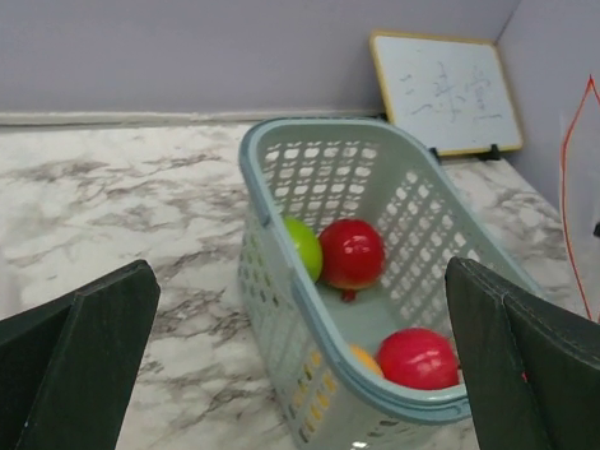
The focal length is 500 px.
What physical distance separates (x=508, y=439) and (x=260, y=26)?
0.68 meters

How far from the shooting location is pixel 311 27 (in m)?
0.72

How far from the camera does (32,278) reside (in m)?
0.48

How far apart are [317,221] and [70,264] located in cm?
25.5

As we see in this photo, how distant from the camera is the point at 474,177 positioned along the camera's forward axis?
0.81m

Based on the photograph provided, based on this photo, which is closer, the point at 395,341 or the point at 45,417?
the point at 45,417

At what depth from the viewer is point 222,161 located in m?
0.67

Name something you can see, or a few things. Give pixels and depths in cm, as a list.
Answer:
- basket (294, 342): 38.1 cm

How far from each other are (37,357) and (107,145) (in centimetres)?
59.1

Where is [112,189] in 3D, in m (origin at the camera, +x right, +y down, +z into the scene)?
(-0.215, -0.041, 0.583)

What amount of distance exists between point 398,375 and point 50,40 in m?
0.54

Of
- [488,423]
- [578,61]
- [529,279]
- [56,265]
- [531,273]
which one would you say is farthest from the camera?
[578,61]

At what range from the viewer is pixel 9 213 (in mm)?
522

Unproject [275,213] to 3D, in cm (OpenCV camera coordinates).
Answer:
(-1.8, -0.9, 37.9)

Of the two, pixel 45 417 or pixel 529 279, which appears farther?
pixel 529 279

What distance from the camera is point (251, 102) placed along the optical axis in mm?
781

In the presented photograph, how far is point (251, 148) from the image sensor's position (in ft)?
1.37

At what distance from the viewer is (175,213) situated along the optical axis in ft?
1.91
